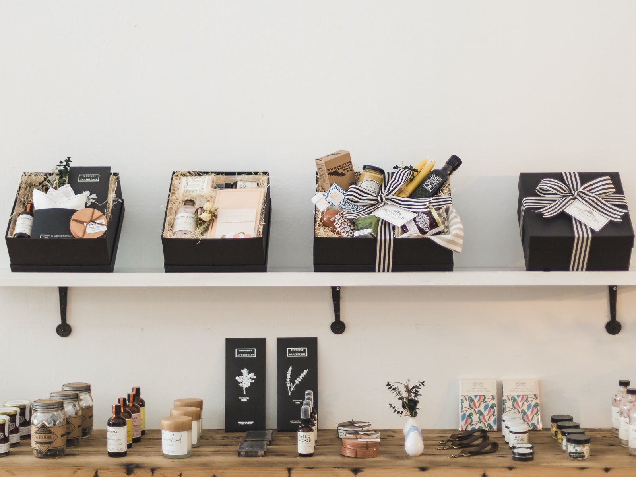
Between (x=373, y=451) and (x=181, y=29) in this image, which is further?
(x=181, y=29)

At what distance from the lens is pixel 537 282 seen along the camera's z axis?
69.8 inches

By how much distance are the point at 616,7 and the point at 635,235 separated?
777mm

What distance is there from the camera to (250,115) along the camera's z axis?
2.07 meters

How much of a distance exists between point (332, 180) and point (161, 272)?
0.64 meters

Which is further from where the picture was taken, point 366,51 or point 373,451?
point 366,51

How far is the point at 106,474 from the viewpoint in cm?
166

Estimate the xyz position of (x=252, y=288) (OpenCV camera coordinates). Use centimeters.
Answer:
(-22, 17, 204)

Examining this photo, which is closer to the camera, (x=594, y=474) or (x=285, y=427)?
(x=594, y=474)

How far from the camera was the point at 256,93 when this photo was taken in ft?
6.78

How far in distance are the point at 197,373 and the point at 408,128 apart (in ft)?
3.62

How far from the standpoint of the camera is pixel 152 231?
205cm

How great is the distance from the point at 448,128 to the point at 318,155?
457 mm

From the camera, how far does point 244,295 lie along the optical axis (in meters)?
2.04

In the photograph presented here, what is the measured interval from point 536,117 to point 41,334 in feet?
6.07

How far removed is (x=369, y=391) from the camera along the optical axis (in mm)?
2019

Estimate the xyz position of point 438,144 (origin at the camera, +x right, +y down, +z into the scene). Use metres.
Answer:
(0.41, -0.32, 2.05)

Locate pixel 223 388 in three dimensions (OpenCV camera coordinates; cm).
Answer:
(-32, 51, 204)

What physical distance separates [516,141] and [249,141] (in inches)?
36.1

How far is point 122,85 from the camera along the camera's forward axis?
2077 mm

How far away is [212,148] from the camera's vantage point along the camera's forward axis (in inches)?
81.1
